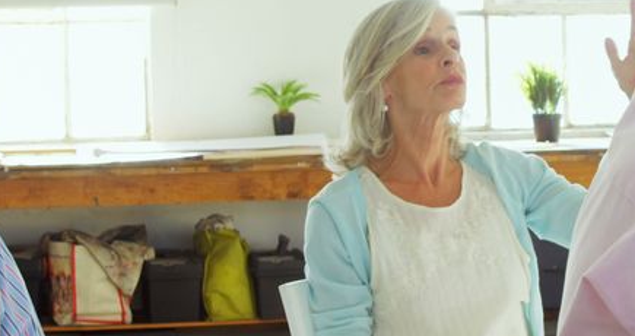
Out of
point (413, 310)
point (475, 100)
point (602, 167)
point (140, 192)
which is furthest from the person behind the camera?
point (475, 100)

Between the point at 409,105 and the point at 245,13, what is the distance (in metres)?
3.58

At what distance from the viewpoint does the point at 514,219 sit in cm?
271

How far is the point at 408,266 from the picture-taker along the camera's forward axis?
2585mm

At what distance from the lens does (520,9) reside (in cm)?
651

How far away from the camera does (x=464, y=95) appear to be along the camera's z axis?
2.78 meters

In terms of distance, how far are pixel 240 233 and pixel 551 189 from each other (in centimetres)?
373

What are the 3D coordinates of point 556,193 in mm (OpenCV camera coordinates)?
(475, 51, 2745)

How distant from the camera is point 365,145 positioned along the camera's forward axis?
278 cm

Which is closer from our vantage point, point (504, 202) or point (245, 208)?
point (504, 202)

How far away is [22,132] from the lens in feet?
21.7

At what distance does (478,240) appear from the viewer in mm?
2647

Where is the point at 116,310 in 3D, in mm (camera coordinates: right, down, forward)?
(-810, 577, 5815)

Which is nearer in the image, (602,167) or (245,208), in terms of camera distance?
(602,167)

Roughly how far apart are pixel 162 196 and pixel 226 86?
2.86 feet

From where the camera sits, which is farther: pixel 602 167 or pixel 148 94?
pixel 148 94

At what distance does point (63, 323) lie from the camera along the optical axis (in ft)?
19.1

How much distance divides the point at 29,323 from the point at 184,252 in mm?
3711

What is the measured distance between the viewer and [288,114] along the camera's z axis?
613 cm

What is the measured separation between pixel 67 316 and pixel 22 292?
3384 mm

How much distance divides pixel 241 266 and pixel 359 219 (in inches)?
133

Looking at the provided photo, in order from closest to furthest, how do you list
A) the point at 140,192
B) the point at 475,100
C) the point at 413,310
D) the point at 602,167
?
the point at 602,167 < the point at 413,310 < the point at 140,192 < the point at 475,100

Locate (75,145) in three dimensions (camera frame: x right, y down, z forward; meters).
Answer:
(-1.09, -0.10, 6.49)
